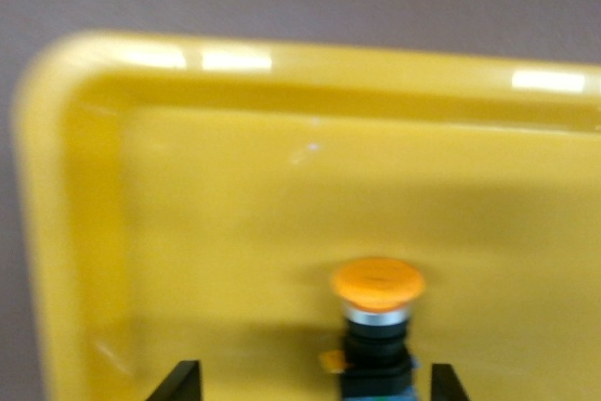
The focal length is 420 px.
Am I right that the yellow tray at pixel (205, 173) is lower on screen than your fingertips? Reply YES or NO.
NO.
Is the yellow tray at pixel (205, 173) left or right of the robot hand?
For the yellow tray, it's left.
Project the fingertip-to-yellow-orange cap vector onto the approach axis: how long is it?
Estimated 1.6 centimeters.
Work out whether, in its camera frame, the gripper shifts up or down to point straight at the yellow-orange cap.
The gripper should go up.
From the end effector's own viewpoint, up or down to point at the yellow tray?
Up.
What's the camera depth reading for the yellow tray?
Close to 18.4 centimeters.
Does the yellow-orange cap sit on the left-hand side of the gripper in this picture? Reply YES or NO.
NO.
